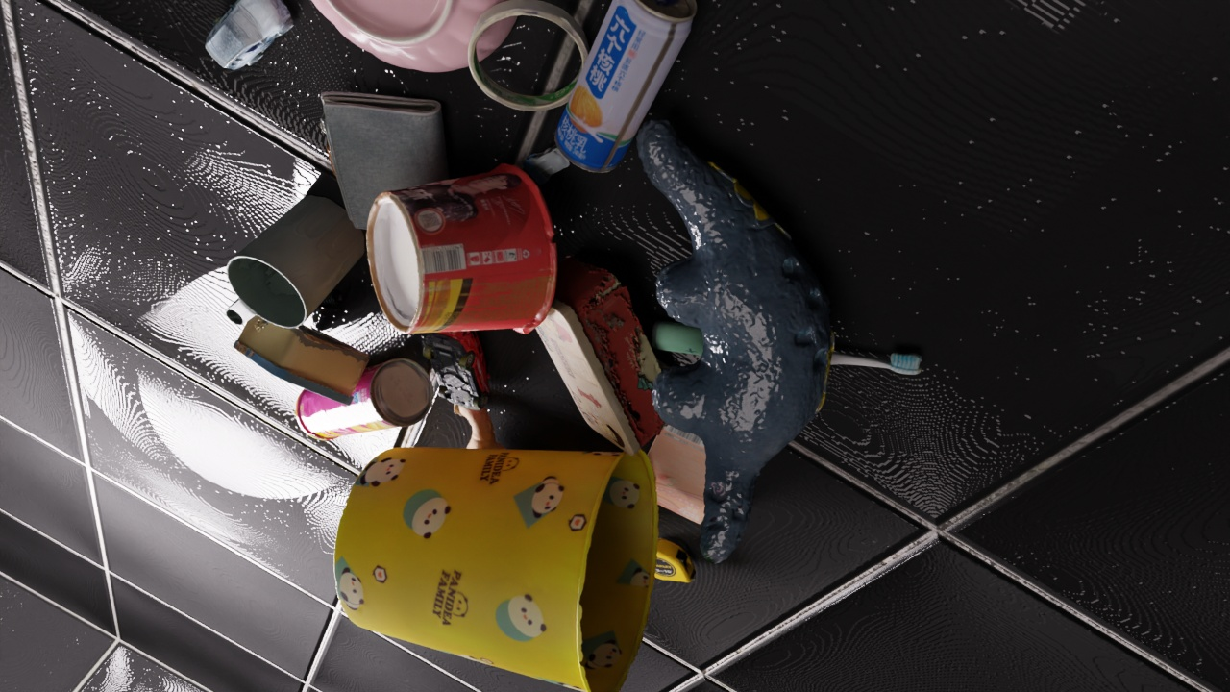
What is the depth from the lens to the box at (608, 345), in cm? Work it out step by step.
Opposite edges: (559, 266), (652, 443)
Physical size across the view ≈ 17.4 cm
Apparent size = √((652 − 559)² + (443 − 266)²) = 200 px
Focal length ≈ 880 px
Distance = focal length × physical size / apparent size = 880 × 17.4 / 200 = 76.6 cm
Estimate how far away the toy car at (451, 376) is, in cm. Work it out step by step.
Opposite edges: (456, 332), (456, 405)
Physical size across the view ≈ 7.5 cm
Apparent size = 405 − 332 = 73 px
Distance = focal length × physical size / apparent size = 880 × 7.5 / 73 = 90.4 cm
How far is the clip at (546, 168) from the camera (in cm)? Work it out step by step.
Opposite edges: (528, 174), (562, 152)
Physical size across the view ≈ 3.1 cm
Apparent size = √((562 − 528)² + (174 − 152)²) = 40 px
Distance = focal length × physical size / apparent size = 880 × 3.1 / 40 = 68.2 cm
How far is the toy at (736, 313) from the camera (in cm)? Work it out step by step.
Opposite edges: (686, 144), (708, 562)
Physical size across the view ≈ 32.0 cm
Apparent size = √((708 − 686)² + (562 − 144)²) = 419 px
Distance = focal length × physical size / apparent size = 880 × 32.0 / 419 = 67.2 cm
